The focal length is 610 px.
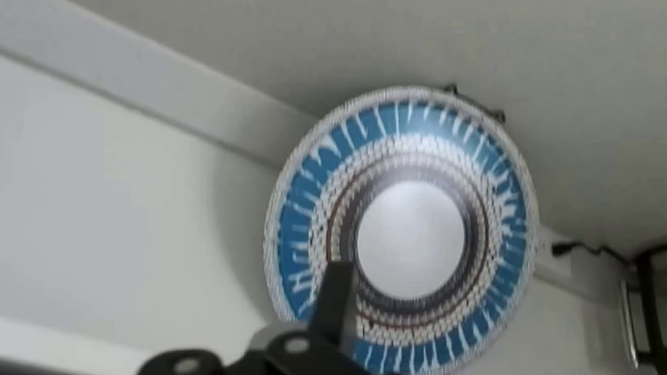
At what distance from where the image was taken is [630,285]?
1.10 m

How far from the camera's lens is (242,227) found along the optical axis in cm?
85.9

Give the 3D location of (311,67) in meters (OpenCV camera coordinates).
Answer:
(-0.030, -0.169, 0.876)

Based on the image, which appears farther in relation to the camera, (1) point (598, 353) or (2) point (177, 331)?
(1) point (598, 353)

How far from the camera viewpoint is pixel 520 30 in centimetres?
74.5

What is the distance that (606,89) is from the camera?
2.627ft

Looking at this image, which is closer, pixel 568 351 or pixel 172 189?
pixel 172 189

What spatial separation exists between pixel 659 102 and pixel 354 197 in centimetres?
43.8

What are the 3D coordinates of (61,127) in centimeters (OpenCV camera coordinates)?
(-33.4, -7.4, 80.6)

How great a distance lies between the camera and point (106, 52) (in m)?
0.85

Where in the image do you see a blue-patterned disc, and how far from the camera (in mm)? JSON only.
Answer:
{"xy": [401, 330], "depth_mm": 853}

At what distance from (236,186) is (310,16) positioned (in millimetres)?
256

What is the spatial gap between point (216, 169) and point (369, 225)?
0.744 feet

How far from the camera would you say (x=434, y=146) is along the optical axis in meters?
0.85

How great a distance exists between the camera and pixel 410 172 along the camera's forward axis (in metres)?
0.85

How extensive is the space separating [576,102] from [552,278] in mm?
384

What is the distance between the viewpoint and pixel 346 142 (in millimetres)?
807

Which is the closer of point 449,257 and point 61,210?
point 61,210
